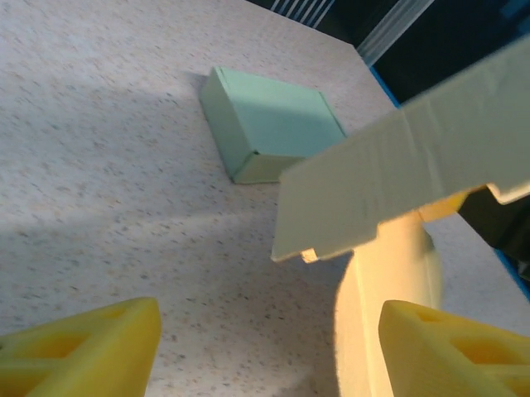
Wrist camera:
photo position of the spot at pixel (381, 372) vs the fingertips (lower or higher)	Lower.
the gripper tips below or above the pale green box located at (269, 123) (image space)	Below.
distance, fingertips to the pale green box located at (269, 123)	22.9 cm.
